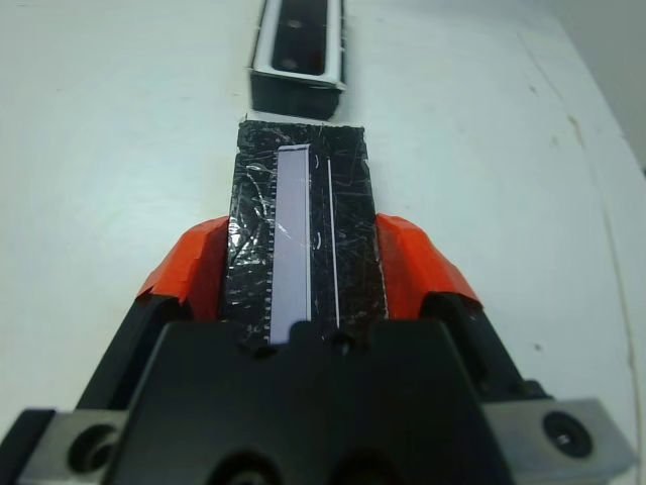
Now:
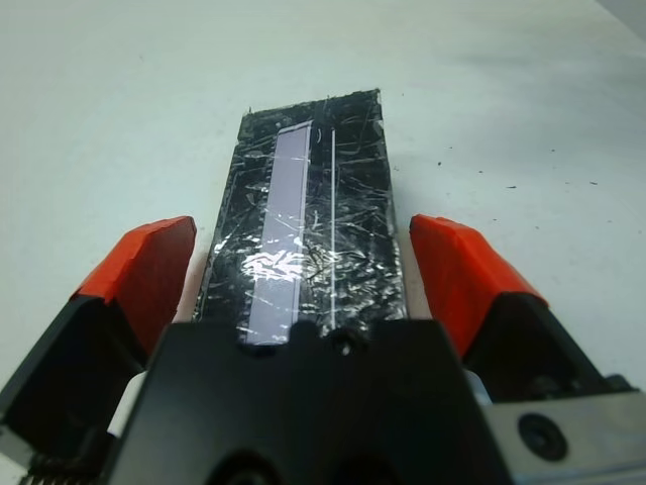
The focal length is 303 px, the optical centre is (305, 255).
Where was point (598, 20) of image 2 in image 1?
out of view
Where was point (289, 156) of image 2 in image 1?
moved
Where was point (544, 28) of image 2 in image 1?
out of view
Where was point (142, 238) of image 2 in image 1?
on the gripper
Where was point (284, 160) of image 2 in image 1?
moved
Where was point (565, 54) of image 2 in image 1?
out of view
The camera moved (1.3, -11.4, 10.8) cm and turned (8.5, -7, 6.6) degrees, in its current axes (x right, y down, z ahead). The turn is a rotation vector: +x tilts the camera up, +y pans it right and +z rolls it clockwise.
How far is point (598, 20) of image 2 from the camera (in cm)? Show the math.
Same point in image 1: out of view, so can't triangulate
Estimated depth ≈ 22.3 cm
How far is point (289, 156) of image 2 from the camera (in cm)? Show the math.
Same point in image 1: it moved, so can't triangulate
Estimated depth ≈ 13.0 cm
